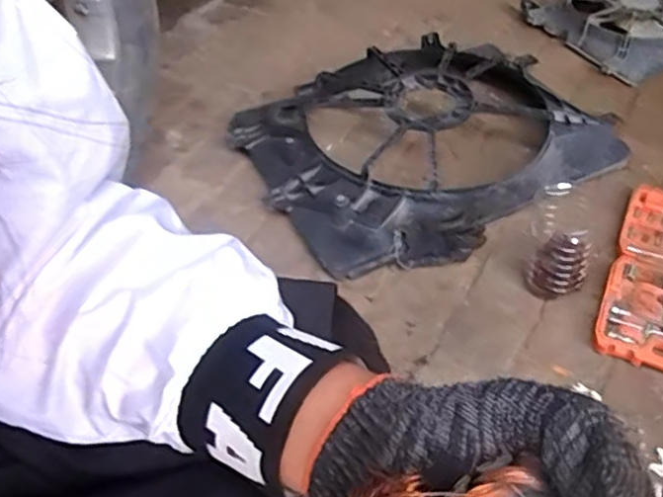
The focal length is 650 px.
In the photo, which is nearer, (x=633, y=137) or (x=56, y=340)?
(x=56, y=340)

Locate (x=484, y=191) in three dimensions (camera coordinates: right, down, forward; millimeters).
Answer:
(255, -96, 1054)

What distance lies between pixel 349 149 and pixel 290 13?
654 mm

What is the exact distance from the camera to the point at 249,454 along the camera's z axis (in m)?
0.282

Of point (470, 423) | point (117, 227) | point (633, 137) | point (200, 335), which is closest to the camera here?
point (470, 423)

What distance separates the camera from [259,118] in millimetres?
1283

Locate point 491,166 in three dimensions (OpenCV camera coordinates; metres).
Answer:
(0.314, -0.161, 1.239)

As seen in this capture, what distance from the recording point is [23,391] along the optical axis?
332mm

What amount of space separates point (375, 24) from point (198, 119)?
22.18 inches

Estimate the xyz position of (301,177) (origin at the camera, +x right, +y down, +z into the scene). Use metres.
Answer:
(-0.048, -0.124, 1.135)

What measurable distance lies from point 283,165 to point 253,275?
894 millimetres

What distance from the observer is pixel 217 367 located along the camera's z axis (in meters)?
0.296

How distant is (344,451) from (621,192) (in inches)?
40.47

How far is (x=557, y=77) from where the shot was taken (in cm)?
141.8

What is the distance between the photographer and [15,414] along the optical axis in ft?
1.118

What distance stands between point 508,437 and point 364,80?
3.705 ft

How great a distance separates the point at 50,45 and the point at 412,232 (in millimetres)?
770

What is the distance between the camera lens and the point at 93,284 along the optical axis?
0.327 m

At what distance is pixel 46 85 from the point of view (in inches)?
11.87

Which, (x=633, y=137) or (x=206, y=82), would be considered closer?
(x=633, y=137)

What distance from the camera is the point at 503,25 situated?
5.313 feet

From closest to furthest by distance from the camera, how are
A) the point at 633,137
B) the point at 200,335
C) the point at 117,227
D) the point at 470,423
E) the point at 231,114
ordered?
the point at 470,423 < the point at 200,335 < the point at 117,227 < the point at 633,137 < the point at 231,114

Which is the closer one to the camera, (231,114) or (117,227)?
(117,227)
